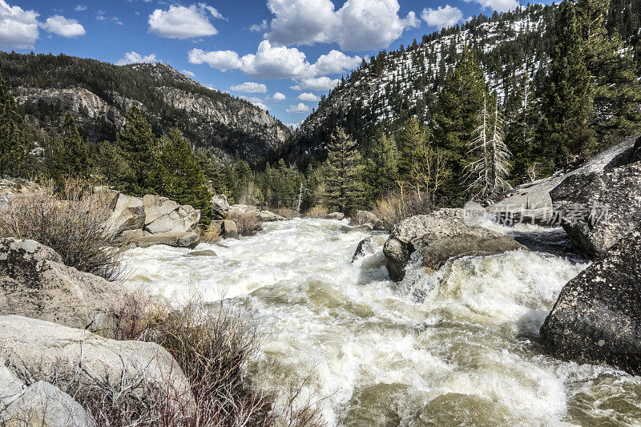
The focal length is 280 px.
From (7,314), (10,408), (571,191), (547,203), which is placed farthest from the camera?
(547,203)

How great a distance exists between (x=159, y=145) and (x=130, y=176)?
198 inches

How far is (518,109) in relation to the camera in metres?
33.5

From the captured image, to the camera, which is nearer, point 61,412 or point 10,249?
point 61,412

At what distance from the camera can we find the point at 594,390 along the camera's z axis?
3826 millimetres

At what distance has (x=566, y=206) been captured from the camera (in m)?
7.04

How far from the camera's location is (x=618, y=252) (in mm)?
4629

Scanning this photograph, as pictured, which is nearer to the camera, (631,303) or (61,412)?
(61,412)

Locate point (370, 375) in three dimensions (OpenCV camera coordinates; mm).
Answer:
(825, 2666, 4586)

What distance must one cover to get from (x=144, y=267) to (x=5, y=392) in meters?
9.18

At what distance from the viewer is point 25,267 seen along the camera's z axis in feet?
13.7

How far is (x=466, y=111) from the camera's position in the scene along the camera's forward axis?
19969 mm

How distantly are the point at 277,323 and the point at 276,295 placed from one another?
190 cm

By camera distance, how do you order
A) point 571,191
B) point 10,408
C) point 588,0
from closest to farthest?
1. point 10,408
2. point 571,191
3. point 588,0

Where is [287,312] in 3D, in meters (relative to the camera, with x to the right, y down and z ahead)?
(-0.84, 2.49, 7.03)

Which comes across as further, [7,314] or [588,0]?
[588,0]

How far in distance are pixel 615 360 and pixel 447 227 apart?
519cm

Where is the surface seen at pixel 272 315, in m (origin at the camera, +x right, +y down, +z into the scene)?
(-1.20, 2.51, 6.88)

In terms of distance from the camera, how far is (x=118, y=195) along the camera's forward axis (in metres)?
14.9

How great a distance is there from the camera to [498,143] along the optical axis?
1586 centimetres

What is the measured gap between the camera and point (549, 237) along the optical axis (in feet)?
29.4

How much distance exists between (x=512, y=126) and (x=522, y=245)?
24.7m

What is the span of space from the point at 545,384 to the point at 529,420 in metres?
0.85
